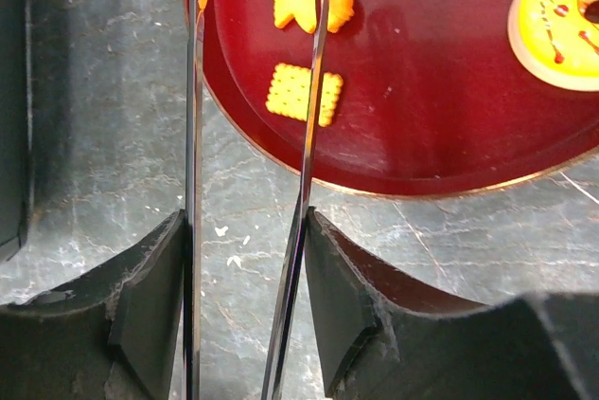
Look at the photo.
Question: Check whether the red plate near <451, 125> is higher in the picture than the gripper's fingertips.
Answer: Yes.

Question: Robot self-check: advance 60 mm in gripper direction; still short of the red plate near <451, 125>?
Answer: Yes

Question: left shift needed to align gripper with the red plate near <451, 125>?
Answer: No

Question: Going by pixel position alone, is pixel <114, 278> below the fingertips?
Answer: Yes.

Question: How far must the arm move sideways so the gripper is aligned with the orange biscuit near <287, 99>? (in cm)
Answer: 2.5 cm right to line up with the orange biscuit near <287, 99>.

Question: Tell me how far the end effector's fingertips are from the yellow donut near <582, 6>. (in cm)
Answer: 17.9 cm from the fingertips.

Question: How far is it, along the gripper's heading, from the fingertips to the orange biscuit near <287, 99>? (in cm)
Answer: Around 12.5 cm to go.

